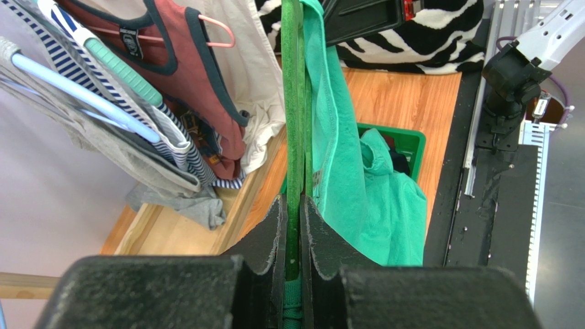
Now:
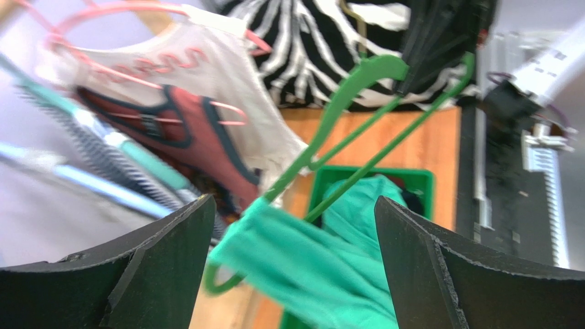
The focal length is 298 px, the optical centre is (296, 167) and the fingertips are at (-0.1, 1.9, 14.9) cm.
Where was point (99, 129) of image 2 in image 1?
[64, 21]
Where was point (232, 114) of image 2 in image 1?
[221, 34]
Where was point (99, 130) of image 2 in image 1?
[65, 22]
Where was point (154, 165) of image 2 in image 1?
[128, 75]
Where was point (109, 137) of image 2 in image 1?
[75, 32]
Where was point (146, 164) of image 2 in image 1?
[119, 70]
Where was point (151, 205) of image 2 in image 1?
[120, 114]
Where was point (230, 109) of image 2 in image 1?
[217, 26]
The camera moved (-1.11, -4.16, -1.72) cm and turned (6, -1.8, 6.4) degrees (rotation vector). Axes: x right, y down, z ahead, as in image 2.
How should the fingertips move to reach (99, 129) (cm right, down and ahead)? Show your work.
Same point in image 1: (64, 21)
Lens distortion: small
Corrected for the turn = (64, 21) rotated by (-6, 1.8, -6.4) degrees = (75, 85)
Parallax in y = 85 - 129 = -44 px
Pixels from centre = 85 - 167 = -82 px
Depth = (focal length * move down - pixels from centre * move ahead) / parallax = (298 * (-4.16) - (-82) * (-1.72)) / (-44) = (-1239.68 - 141.04) / (-44) = -1380.72 / (-44) = 31.4 cm
Right of the camera ≈ -21.1 cm
Down from the camera ≈ -4.0 cm
From the fingertips = (right, down, depth) - fingertips = (-21.1, -4.0, 31.4) - (-0.1, 1.9, 14.9) = (-21.0, -5.9, 16.5) cm
Between the fingers? no
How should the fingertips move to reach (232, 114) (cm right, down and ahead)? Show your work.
Same point in image 1: (221, 34)
Lens distortion: small
Corrected for the turn = (221, 34) rotated by (-6, 1.8, -6.4) degrees = (222, 79)
Parallax in y = 79 - 114 = -35 px
Pixels from centre = 79 - 167 = -88 px
Depth = (focal length * move down - pixels from centre * move ahead) / parallax = (298 * (-4.16) - (-88) * (-1.72)) / (-35) = (-1239.68 - 151.36) / (-35) = -1391.04 / (-35) = 39.7 cm
Right of the camera = (x - centre x) * depth / focal length = (232 - 296) * 39.7 / 298 = -8.5 cm
Down from the camera = (y - centre y) * depth / focal length = (114 - 167) * 39.7 / 298 = -7.1 cm
From the fingertips = (right, down, depth) - fingertips = (-8.5, -7.1, 39.7) - (-0.1, 1.9, 14.9) = (-8.4, -9.0, 24.8) cm
Between the fingers? no
